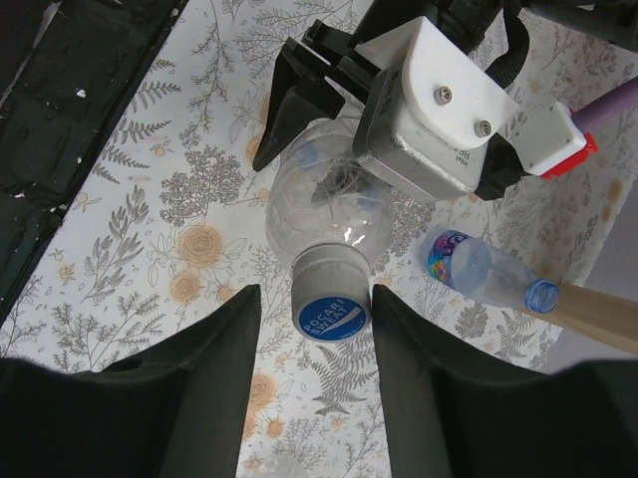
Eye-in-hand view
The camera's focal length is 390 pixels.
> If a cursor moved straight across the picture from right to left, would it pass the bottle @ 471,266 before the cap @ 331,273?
Yes
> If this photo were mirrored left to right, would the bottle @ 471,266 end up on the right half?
No
